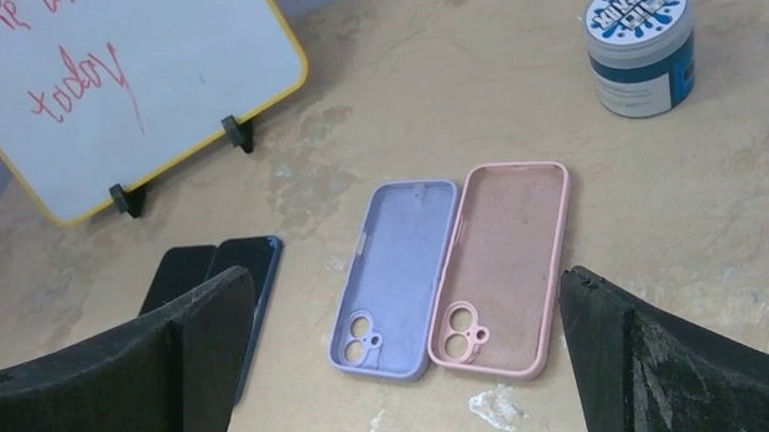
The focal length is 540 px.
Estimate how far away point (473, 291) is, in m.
0.363
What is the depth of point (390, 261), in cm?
40.1
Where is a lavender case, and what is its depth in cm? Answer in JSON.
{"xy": [378, 341], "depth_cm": 37.2}
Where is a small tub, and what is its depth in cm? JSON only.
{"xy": [640, 12], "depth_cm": 32.7}
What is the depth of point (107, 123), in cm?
55.0
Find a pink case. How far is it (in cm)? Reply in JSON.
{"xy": [495, 297], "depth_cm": 35.4}
